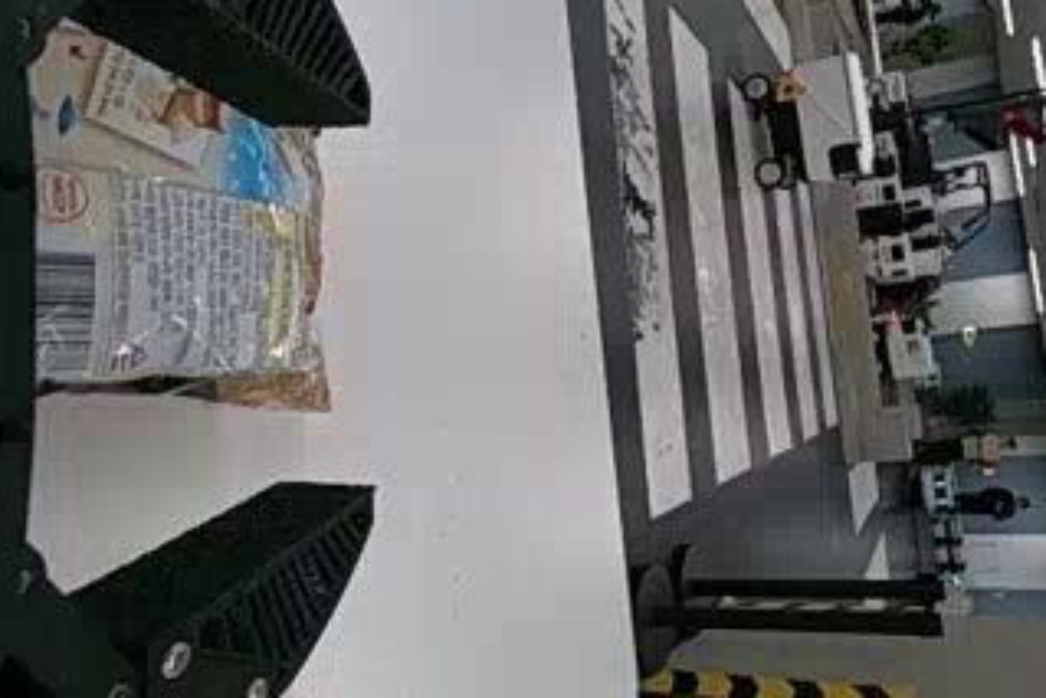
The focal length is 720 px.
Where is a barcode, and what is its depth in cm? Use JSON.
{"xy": [67, 270], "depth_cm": 19.0}
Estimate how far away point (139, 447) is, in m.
0.264
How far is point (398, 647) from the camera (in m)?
0.362
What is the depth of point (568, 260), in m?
0.579
